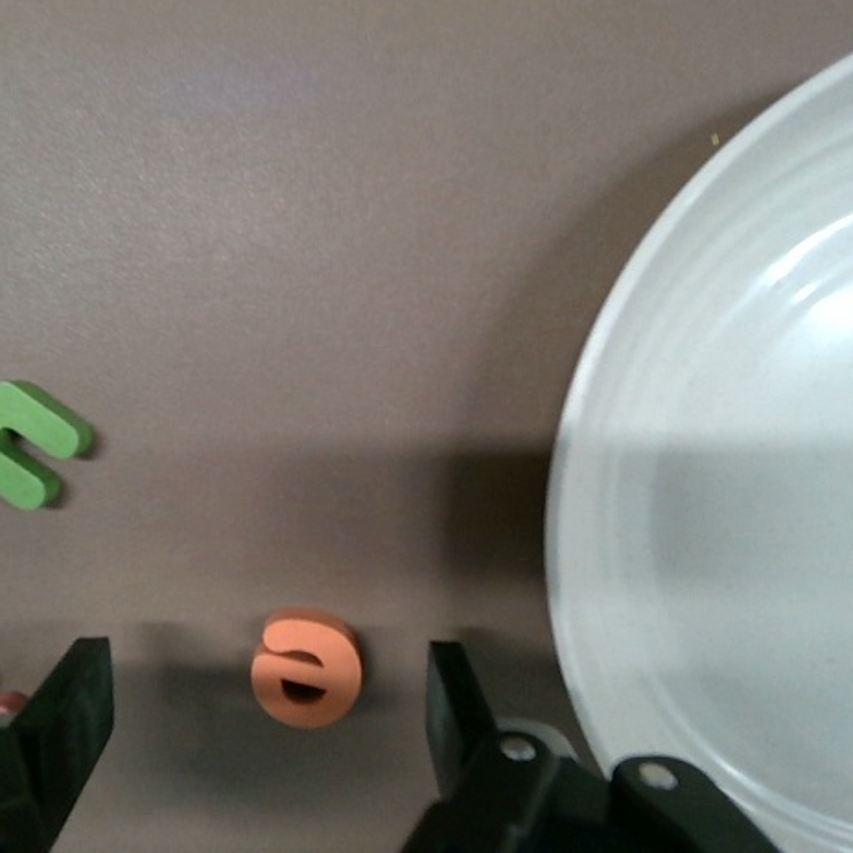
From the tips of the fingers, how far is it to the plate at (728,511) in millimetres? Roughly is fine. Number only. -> 107
